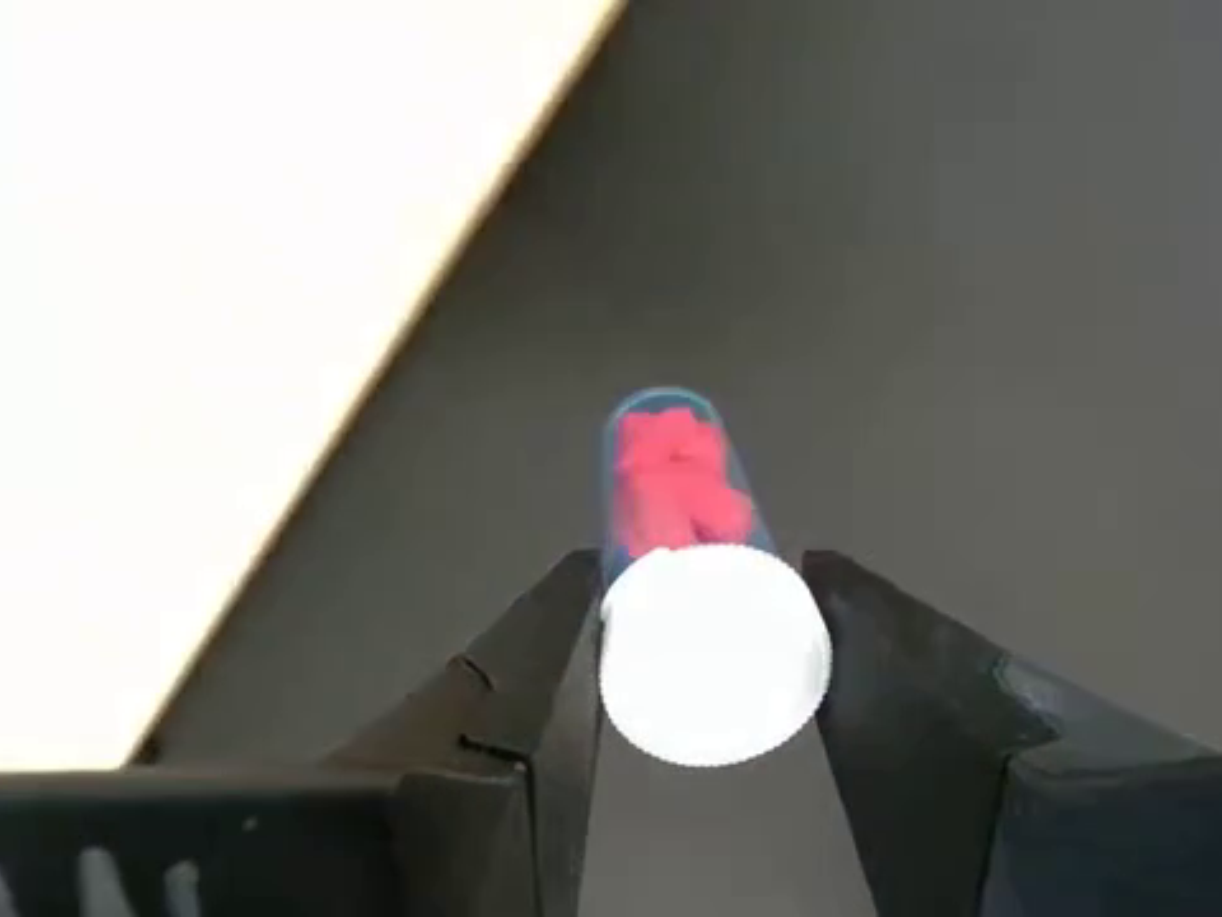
Width-wise, the white cap comes in at 1.0 in.
The photo places the white cap at a depth of 3.4 in.
